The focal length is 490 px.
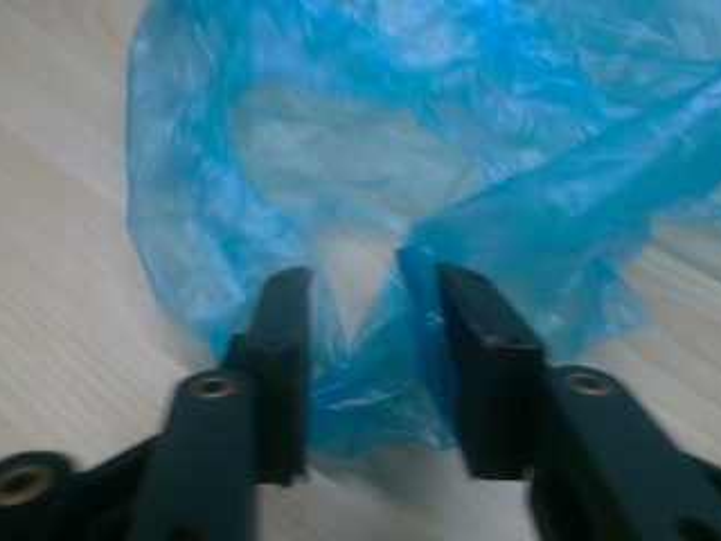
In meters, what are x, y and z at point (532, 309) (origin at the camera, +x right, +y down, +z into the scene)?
(0.038, 0.009, 0.112)

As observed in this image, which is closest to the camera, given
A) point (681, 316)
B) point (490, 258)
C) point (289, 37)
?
point (490, 258)

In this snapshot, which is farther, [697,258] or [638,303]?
[697,258]

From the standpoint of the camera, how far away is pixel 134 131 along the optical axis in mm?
144

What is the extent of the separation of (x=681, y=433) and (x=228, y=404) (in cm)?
11.2

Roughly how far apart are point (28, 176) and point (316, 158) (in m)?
0.086

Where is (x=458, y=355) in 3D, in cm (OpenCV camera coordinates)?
(1.6, 1.4, 8.3)

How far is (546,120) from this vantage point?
0.496 ft

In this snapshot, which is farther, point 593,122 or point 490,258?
point 593,122

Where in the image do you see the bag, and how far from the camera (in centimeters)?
[433,145], 15.0 centimeters

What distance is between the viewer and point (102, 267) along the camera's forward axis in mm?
127

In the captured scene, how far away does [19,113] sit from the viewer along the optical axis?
15.0cm

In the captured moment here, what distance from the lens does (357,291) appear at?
0.381ft

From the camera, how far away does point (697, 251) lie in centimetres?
14.3

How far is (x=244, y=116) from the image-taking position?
150 millimetres

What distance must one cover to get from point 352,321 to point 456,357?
0.101ft

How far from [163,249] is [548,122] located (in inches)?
4.58

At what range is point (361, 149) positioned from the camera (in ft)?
0.478
